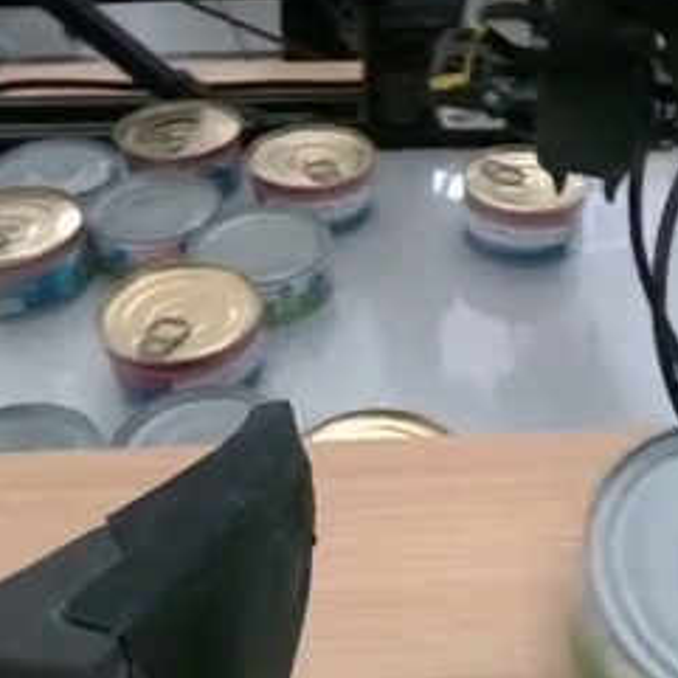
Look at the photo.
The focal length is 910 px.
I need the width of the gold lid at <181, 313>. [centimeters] ~8.6 cm
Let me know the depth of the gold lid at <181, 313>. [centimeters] ~49.0 cm
